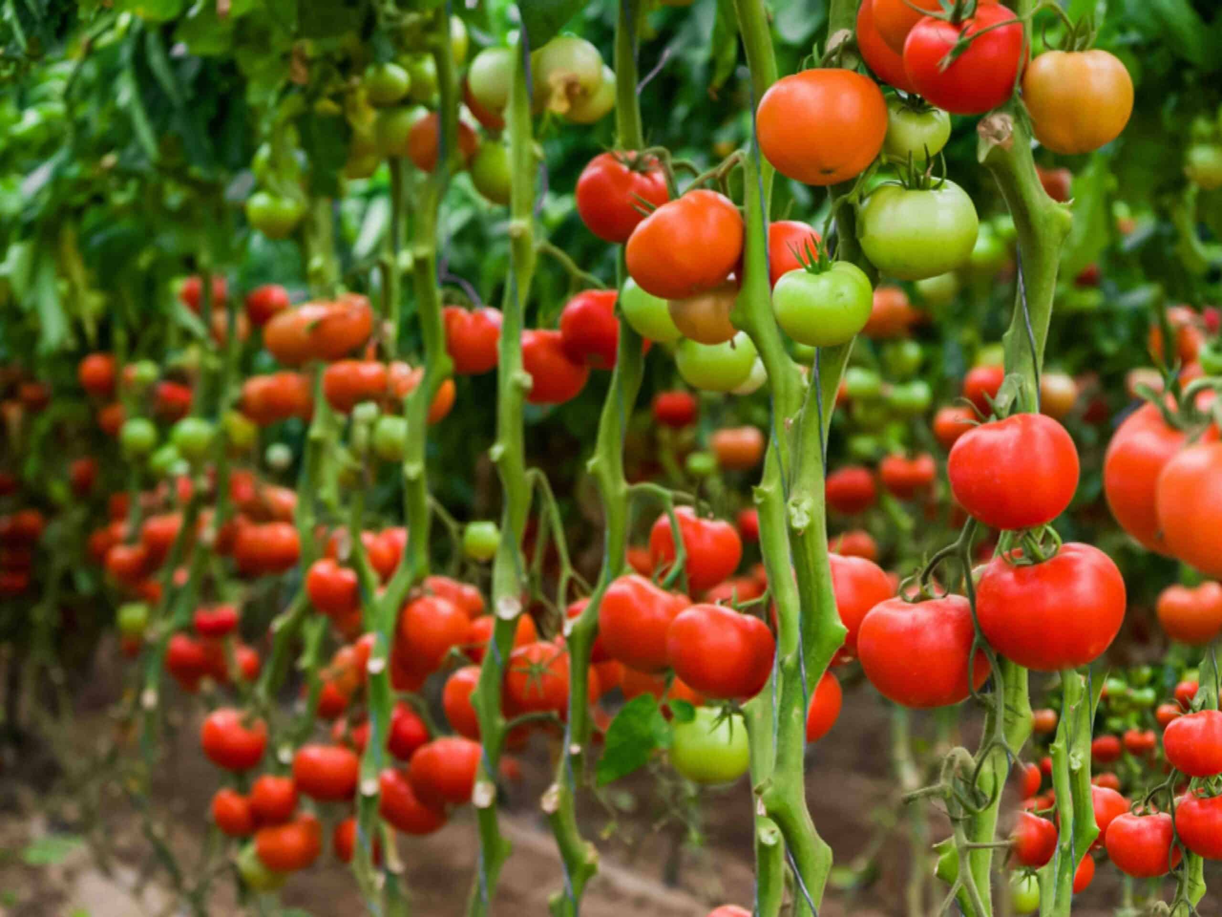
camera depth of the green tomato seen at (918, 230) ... 0.97 m
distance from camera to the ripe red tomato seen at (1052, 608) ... 0.91 m
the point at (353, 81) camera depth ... 1.65 m
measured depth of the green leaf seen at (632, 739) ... 1.25 m
